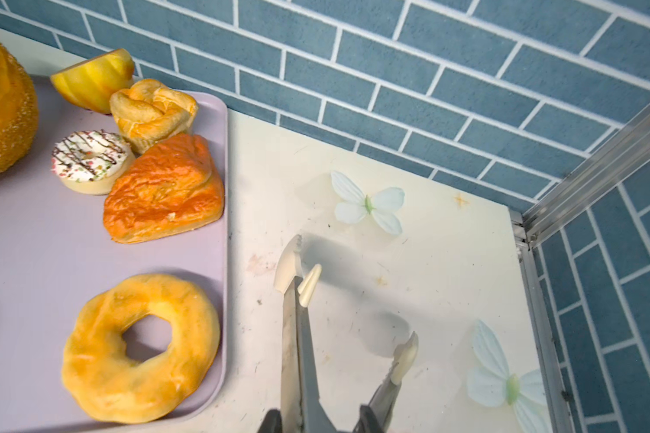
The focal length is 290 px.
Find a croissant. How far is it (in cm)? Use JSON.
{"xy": [153, 111], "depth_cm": 31.7}
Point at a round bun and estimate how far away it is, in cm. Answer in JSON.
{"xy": [121, 389], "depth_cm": 19.9}
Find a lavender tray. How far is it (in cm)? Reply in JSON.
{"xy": [6, 253], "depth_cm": 25.3}
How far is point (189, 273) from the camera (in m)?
0.279
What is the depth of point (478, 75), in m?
0.345
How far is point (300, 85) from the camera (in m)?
0.396
